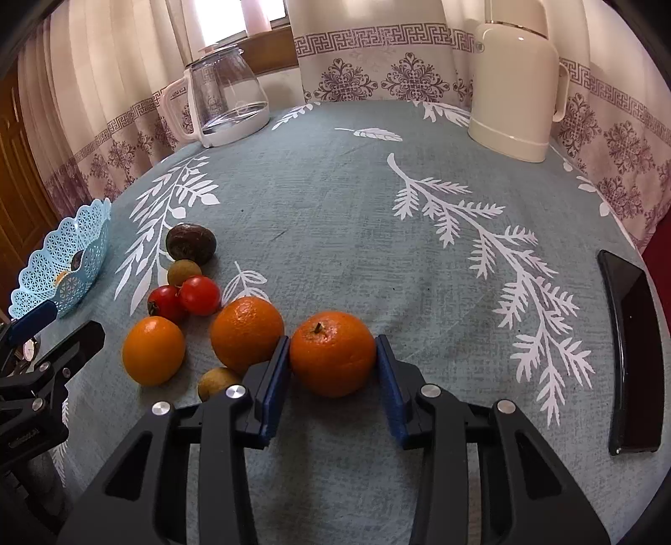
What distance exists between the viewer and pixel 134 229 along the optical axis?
264mm

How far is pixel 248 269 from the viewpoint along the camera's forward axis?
180 mm

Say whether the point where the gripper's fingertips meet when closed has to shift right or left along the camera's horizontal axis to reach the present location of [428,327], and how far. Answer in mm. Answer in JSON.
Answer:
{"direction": "right", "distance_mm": 50}

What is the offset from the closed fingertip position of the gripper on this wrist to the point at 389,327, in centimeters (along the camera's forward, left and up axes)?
(0.6, -2.9, 0.9)

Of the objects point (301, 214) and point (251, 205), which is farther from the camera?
point (251, 205)

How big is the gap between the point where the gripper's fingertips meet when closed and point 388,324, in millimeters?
31

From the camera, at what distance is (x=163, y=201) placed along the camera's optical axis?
29.2cm

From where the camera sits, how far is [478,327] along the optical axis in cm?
12.4

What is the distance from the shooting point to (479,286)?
0.14 meters

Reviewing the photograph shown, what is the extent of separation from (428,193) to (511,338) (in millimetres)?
139

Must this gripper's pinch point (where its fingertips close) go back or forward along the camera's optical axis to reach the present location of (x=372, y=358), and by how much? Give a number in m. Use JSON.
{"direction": "back", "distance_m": 0.024}

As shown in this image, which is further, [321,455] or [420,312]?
[420,312]

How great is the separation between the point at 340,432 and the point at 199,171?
0.38 m

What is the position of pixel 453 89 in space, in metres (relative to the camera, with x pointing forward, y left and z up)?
(0.384, -0.247, 0.382)

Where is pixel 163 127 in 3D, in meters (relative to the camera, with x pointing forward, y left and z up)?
(0.575, 0.528, 0.465)

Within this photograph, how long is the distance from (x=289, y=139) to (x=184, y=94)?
478 millimetres

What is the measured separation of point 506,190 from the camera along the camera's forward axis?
0.647 feet

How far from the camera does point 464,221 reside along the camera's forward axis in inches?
6.96

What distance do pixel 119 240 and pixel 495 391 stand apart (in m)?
0.41

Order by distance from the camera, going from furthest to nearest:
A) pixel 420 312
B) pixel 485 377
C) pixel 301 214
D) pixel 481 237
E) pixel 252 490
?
pixel 301 214 → pixel 481 237 → pixel 420 312 → pixel 485 377 → pixel 252 490

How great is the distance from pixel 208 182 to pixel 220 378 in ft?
0.89

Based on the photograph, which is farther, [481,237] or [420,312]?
[481,237]

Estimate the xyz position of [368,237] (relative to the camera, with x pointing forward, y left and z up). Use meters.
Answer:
(0.181, -0.025, 0.027)

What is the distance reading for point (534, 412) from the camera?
86 mm

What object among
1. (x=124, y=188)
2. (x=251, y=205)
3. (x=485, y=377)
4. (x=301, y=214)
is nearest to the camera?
(x=485, y=377)

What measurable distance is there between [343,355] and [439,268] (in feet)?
0.30

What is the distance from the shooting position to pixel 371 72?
1.413ft
